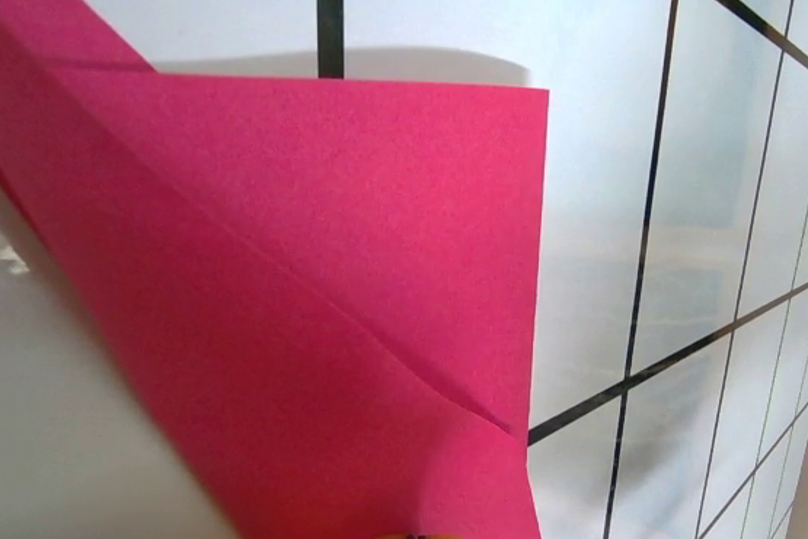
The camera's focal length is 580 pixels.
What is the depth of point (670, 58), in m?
0.135
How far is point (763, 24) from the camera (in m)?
0.177
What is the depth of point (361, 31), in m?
0.070
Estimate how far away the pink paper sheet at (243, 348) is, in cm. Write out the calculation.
True size ≈ 5.4 cm
Edges: (243, 538), (245, 79)
Apparent size = √((245 - 243)² + (538 - 79)²) = 459 px
Depth = focal length · true size / apparent size = 580 · 5.4 / 459 = 6.8 cm
